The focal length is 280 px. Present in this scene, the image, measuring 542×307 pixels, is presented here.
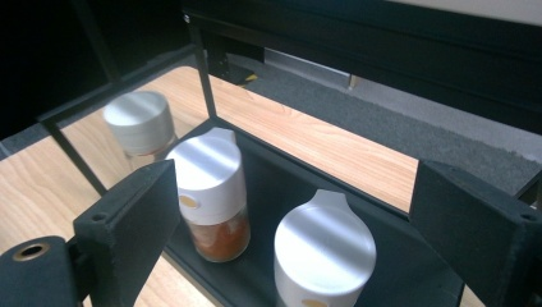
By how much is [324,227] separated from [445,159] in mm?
1367

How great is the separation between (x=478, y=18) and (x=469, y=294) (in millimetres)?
256

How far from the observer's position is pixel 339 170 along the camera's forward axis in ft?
1.312

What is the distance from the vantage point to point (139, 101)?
0.253 metres

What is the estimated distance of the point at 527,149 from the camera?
4.301 feet

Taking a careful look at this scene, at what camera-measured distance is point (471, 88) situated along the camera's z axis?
8.14 inches

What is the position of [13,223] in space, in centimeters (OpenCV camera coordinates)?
(-33.8, 9.0, 36.3)

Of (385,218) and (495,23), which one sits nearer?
(495,23)

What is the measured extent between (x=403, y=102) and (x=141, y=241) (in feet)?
5.785

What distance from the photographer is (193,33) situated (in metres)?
0.354

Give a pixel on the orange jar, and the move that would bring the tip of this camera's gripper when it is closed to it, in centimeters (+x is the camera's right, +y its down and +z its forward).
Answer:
(211, 192), offset (-5.3, 2.0, 9.7)

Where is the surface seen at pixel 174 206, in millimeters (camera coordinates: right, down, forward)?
(-32, 17, 93)

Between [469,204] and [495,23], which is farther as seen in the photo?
[495,23]

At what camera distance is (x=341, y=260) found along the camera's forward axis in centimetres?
16.4

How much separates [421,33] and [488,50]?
45 millimetres

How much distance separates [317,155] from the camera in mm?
423

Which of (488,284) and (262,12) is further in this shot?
(262,12)

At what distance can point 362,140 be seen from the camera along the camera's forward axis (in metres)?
0.444
